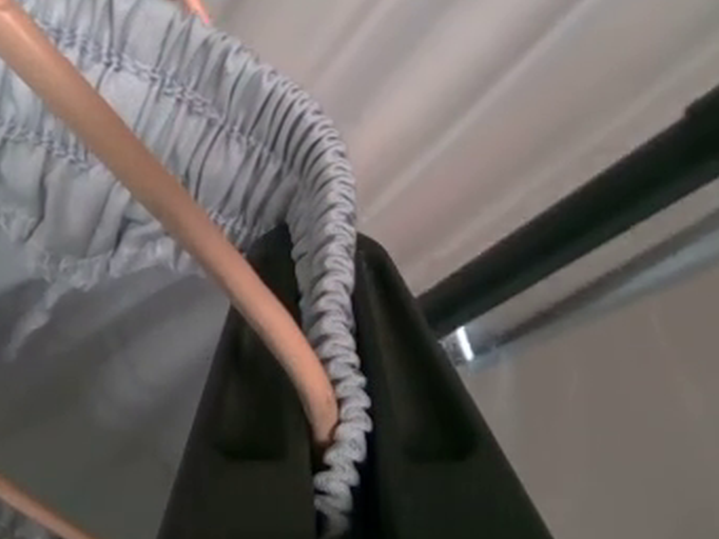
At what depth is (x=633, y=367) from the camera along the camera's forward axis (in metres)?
1.34

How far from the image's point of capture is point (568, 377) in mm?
1431

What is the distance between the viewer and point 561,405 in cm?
142.4

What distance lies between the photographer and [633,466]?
4.276 feet

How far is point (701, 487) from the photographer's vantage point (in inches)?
47.98

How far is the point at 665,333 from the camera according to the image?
1.31 m
